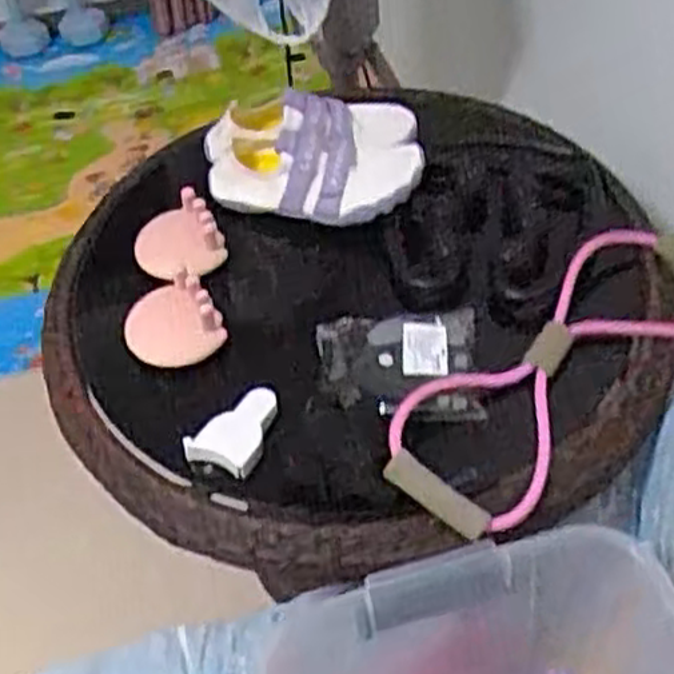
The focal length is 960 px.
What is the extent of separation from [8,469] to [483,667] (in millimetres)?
998

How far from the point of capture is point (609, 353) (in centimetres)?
88.2

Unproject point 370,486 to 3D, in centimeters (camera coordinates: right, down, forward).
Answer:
(2.7, 12.3, 80.0)

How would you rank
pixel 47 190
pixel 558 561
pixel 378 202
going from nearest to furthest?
pixel 558 561 < pixel 378 202 < pixel 47 190

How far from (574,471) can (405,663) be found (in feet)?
0.838

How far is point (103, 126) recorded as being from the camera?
2001mm

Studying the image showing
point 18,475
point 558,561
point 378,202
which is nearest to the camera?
point 558,561

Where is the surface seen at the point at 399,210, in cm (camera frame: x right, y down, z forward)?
(6.4, -12.9, 97.3)

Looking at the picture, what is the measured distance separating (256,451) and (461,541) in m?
0.187

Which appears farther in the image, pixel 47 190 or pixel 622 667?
pixel 47 190

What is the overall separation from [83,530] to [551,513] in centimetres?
105.2

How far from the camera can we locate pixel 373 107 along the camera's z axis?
1.074 m

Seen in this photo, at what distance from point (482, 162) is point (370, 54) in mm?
409

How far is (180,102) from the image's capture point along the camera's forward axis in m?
2.048

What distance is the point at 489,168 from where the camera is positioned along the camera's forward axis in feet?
3.313

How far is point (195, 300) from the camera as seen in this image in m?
0.914

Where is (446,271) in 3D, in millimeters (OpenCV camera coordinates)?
(108, -65, 947)

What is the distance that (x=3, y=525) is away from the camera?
1631mm

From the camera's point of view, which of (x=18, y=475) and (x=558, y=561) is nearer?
(x=558, y=561)

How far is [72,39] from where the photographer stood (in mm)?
2215

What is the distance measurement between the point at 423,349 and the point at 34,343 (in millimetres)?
1015

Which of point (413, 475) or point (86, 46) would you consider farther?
point (86, 46)

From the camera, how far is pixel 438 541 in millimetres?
787
